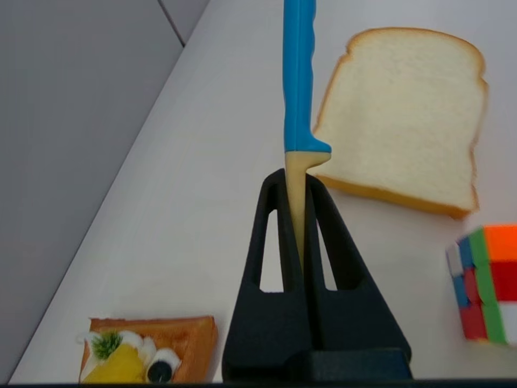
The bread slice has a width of 4.0 inches.
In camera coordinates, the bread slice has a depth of 9.1 inches.
